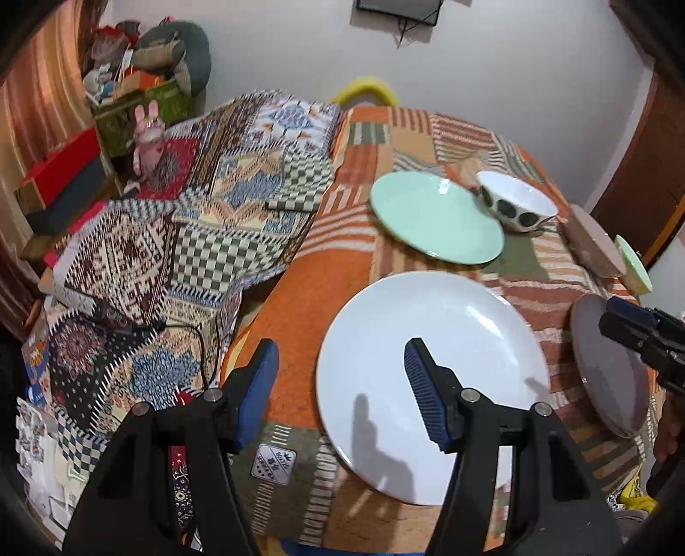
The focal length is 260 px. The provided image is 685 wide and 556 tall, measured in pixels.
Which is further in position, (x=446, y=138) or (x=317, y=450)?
(x=446, y=138)

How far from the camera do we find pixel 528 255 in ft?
0.949

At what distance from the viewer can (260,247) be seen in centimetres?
40.1

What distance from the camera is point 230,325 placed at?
0.771ft

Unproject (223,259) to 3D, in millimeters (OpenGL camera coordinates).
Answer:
(-185, 27, -376)

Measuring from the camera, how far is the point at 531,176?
532 millimetres

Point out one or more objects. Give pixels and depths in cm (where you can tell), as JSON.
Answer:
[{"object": "patterned quilt", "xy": [193, 231], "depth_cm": 37.7}, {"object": "pink toy rabbit", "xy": [148, 133], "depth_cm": 48.4}, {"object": "wooden door", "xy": [647, 180]}, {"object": "green bowl", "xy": [634, 265]}, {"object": "pink bowl", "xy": [593, 244]}, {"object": "purple plate", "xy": [612, 368]}]

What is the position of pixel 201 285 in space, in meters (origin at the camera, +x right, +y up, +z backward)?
(-0.220, -0.013, -0.367)

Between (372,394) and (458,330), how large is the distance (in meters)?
0.097

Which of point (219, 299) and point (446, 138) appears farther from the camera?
point (446, 138)

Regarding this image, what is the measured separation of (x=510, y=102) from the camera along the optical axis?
1.079 metres

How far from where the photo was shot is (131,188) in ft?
1.684

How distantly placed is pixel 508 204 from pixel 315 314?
0.289 meters

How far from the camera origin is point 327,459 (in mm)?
141

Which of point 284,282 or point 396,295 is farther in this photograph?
point 284,282

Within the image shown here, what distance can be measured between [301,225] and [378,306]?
0.233 meters

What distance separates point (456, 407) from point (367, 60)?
1483mm

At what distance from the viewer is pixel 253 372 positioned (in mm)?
87
